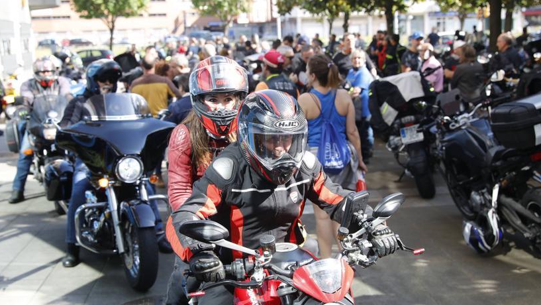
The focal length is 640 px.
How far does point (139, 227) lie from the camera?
16.3ft

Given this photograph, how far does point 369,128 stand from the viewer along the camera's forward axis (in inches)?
389

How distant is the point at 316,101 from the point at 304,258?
293 centimetres

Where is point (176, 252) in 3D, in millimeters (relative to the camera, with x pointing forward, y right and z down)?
(2919, -427, 452)

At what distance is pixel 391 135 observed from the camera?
8674 mm

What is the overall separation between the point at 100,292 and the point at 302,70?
6902mm

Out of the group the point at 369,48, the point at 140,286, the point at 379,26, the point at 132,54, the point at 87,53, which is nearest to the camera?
the point at 140,286

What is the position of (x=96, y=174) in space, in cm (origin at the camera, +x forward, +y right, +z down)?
(555, -150, 19)

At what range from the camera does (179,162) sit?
3.76 meters

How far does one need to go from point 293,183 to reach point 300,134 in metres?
0.34

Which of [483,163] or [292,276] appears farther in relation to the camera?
[483,163]

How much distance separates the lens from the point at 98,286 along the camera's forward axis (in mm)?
5445

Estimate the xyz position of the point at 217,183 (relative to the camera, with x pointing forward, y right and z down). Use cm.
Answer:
(292, -24, 14)

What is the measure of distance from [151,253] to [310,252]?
2366 millimetres

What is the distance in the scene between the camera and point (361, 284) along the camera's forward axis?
209 inches

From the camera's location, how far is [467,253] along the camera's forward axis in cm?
593

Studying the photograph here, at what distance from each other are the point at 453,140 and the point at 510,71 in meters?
2.52

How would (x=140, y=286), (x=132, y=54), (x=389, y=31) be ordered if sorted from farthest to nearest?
(x=389, y=31) > (x=132, y=54) > (x=140, y=286)

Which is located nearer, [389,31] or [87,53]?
[389,31]

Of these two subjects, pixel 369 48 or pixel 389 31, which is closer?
pixel 389 31

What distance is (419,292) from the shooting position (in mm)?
5064

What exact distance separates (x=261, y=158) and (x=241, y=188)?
0.78 ft

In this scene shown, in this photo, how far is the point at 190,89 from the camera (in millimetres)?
3895
